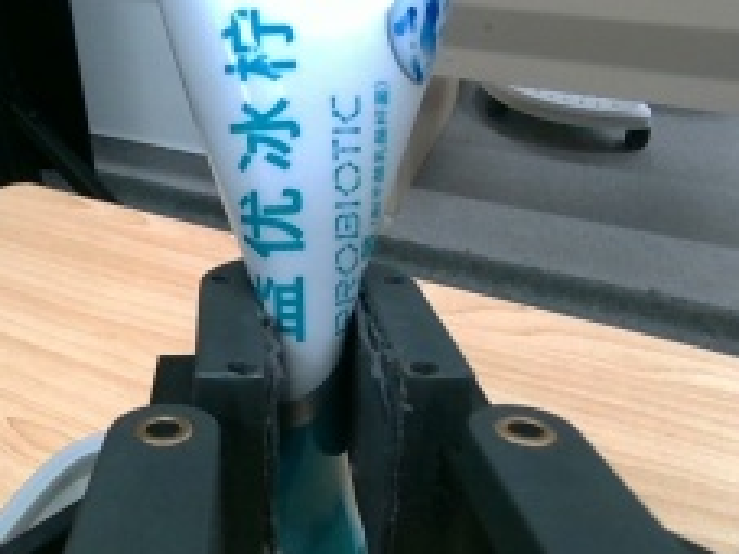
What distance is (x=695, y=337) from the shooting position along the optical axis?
127.7 cm

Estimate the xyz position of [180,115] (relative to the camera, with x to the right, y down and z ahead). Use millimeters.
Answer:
(-409, -350, 1486)

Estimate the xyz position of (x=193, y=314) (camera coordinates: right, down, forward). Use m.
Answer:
(-0.099, 0.021, 0.386)

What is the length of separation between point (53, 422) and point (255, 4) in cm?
30.2

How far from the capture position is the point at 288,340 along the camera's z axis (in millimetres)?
90

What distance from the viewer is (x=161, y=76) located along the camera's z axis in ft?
4.71

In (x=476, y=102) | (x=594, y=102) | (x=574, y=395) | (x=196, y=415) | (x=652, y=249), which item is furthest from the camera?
(x=476, y=102)

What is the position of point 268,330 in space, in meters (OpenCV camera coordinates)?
(-0.013, 0.007, 0.088)

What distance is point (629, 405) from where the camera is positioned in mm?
358

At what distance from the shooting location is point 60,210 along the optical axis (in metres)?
0.46

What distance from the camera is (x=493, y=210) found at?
1546mm

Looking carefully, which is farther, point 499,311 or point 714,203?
point 714,203

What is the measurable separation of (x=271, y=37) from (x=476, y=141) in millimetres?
1758

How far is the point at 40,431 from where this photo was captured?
314mm

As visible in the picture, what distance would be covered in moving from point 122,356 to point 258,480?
302 millimetres

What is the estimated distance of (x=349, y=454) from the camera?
0.10 m

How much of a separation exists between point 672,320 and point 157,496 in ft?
4.42

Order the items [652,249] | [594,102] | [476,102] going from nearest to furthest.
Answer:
[652,249] < [594,102] < [476,102]

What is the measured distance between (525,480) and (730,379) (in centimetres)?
34.8

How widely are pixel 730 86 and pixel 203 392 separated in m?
1.31

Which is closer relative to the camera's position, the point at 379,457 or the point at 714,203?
the point at 379,457

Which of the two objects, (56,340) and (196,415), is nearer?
(196,415)

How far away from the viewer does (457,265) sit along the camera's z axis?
1394mm
